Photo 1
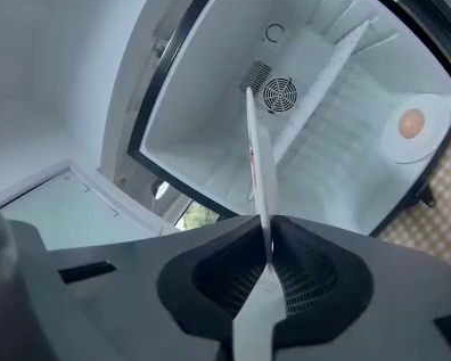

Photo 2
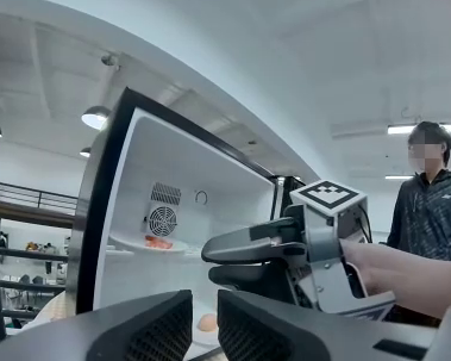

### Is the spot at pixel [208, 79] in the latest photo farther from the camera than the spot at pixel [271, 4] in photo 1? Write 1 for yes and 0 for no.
1

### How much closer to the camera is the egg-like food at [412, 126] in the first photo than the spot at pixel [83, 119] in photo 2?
1.922 m

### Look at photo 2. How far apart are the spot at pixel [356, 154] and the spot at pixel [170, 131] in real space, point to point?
approximately 5.479 m

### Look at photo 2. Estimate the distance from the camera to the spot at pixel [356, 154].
approximately 4.359 m

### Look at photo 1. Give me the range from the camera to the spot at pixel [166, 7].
approximately 0.925 m

